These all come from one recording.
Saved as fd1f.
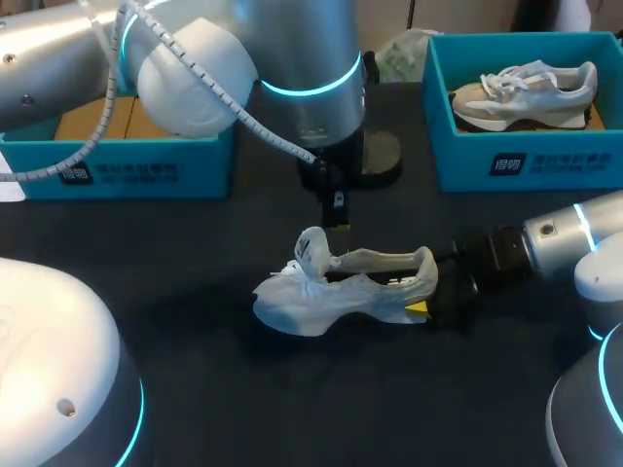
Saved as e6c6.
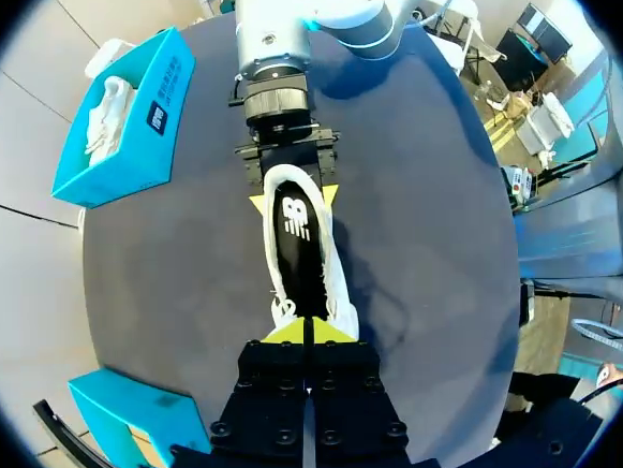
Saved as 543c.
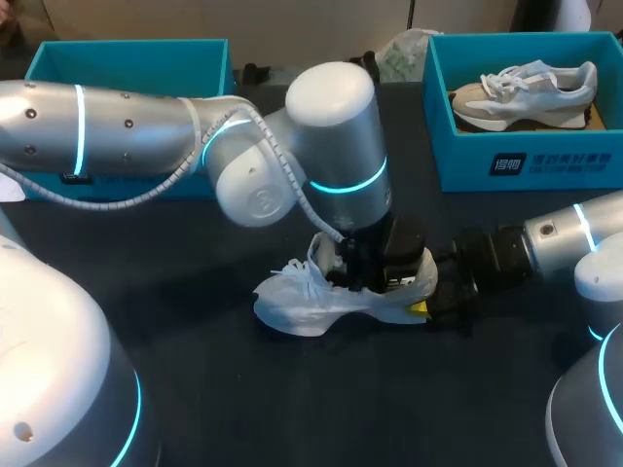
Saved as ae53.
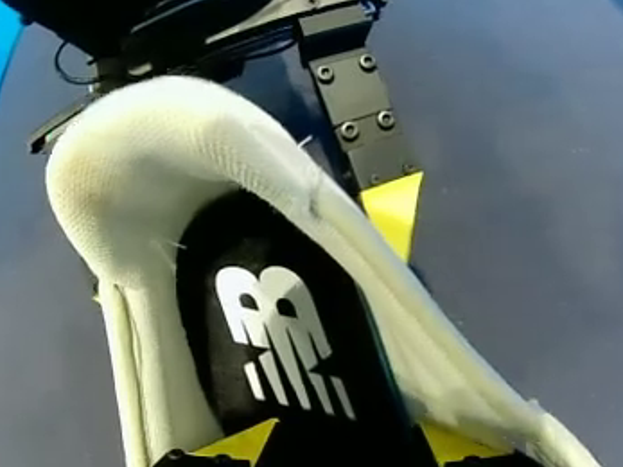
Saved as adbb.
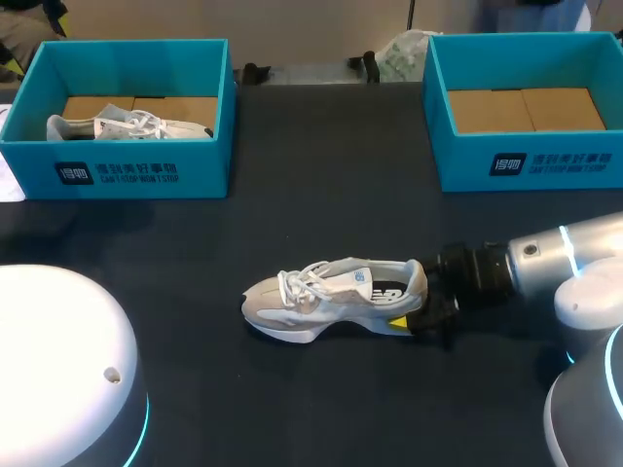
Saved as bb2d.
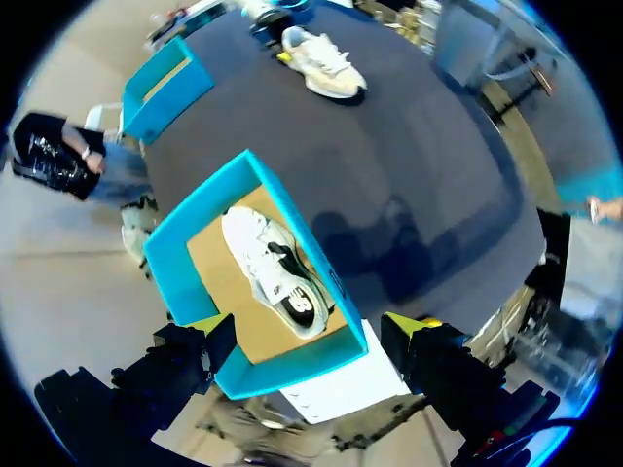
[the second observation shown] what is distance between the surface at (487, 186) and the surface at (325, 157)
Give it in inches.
12.4 inches
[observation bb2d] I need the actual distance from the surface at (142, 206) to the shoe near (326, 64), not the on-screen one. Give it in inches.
74.6 inches
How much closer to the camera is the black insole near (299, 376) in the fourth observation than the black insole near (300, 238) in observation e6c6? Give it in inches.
7.1 inches
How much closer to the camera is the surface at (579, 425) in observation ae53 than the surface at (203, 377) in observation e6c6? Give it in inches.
7.0 inches
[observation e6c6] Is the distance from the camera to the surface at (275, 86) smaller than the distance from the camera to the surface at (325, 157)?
yep
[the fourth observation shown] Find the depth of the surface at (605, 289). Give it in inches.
5.6 inches
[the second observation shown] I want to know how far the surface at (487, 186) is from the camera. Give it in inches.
12.7 inches
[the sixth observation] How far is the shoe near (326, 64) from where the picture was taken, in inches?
13.3 inches
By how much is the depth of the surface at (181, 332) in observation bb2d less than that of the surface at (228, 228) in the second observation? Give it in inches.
10.5 inches
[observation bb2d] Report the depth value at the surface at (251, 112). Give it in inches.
17.5 inches
